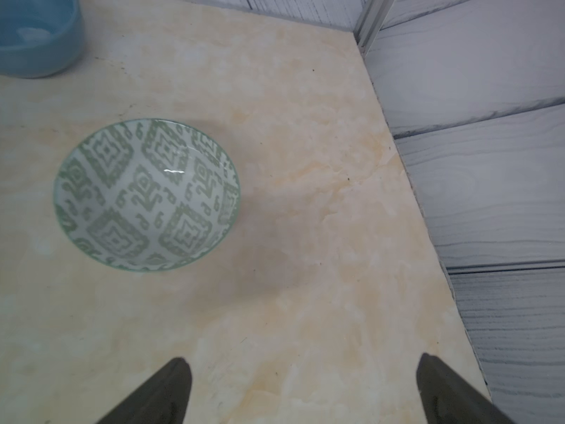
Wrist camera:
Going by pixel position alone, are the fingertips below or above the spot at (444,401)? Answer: The fingertips appear above the spot at (444,401) in the picture.
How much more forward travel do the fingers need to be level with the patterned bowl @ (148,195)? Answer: 0.138m along the approach axis.
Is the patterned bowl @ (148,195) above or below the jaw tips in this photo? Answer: In the photo, the patterned bowl @ (148,195) is above the jaw tips.
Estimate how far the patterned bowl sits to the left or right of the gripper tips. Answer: Best guess: 0.144m left.
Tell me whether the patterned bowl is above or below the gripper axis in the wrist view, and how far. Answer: Target offset 0.012m up.
